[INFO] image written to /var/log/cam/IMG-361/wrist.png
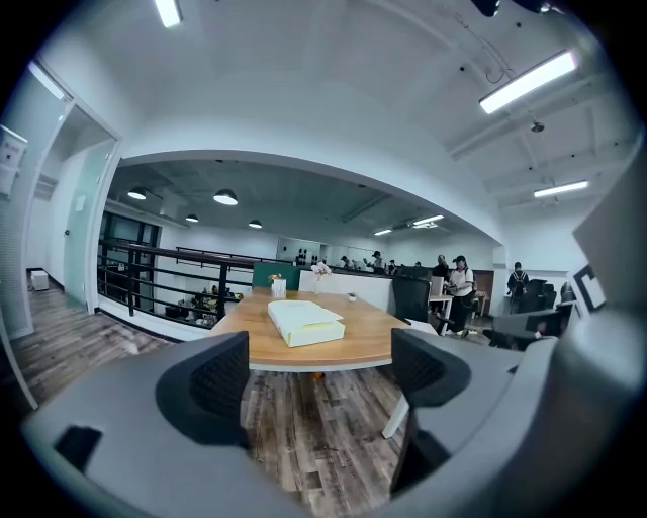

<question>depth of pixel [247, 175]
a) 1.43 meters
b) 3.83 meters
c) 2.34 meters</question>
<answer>b) 3.83 meters</answer>
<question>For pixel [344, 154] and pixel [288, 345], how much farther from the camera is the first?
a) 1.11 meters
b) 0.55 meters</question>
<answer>a) 1.11 meters</answer>
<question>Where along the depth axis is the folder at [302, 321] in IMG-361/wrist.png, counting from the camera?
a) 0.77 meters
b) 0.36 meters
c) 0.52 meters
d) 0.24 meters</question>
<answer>c) 0.52 meters</answer>
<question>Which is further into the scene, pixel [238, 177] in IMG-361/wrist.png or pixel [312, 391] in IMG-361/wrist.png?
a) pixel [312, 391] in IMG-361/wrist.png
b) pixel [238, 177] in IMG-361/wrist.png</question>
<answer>b) pixel [238, 177] in IMG-361/wrist.png</answer>
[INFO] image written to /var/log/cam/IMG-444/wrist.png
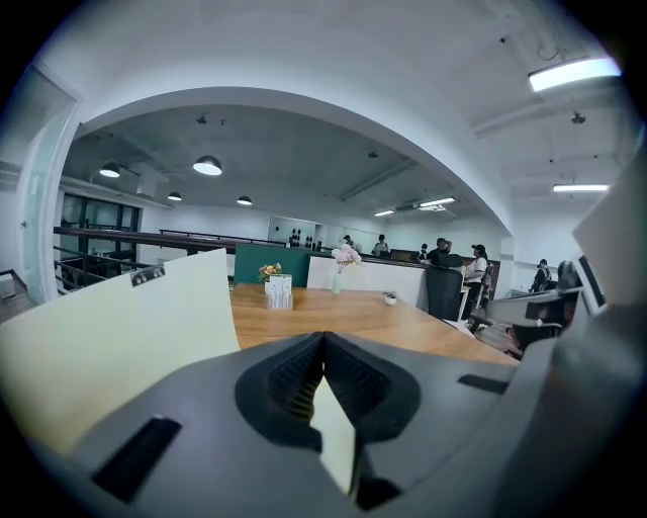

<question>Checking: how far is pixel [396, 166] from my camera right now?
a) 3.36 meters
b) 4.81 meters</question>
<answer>a) 3.36 meters</answer>
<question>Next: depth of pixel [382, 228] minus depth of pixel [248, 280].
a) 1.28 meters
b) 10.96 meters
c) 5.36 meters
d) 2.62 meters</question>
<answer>c) 5.36 meters</answer>
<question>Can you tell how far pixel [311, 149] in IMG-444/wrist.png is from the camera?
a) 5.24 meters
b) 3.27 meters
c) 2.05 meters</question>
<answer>b) 3.27 meters</answer>
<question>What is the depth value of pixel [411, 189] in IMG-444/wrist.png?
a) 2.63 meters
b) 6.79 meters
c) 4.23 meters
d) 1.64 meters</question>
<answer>c) 4.23 meters</answer>
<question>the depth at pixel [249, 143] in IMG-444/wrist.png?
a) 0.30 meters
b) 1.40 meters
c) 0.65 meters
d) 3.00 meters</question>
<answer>d) 3.00 meters</answer>
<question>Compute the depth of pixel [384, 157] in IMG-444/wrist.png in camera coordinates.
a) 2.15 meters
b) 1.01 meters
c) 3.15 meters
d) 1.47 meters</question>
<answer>c) 3.15 meters</answer>
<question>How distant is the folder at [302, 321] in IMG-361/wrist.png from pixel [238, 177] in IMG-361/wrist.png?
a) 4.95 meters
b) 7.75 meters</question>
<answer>a) 4.95 meters</answer>
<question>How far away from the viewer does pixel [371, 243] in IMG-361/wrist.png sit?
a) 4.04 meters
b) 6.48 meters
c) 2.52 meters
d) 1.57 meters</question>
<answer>b) 6.48 meters</answer>
